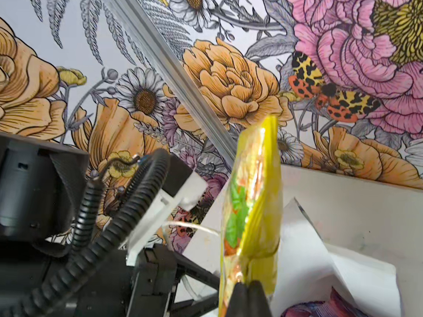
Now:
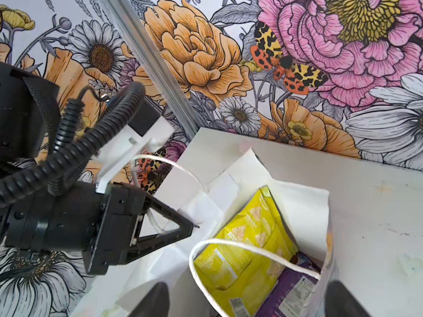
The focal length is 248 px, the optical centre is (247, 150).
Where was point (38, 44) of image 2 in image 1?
[90, 97]
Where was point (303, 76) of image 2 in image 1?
[350, 103]
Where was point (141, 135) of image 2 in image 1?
[172, 196]
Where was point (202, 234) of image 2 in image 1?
hidden
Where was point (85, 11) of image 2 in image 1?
[130, 61]
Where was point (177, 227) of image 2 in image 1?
[214, 292]
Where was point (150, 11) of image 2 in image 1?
[187, 52]
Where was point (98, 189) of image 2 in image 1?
[128, 261]
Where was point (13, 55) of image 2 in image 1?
[69, 110]
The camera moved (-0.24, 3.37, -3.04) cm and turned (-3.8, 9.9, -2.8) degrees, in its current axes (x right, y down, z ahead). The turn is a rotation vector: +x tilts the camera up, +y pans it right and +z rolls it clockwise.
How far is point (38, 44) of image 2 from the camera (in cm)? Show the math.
Same point in image 1: (90, 97)
Lens distortion: small, but non-square pixels can throw off triangulation
Depth by eye ≈ 43.1 cm
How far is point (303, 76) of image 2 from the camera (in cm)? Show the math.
Same point in image 1: (350, 103)
Lens distortion: small, but non-square pixels can throw off triangulation
Depth by eye ≈ 45.0 cm
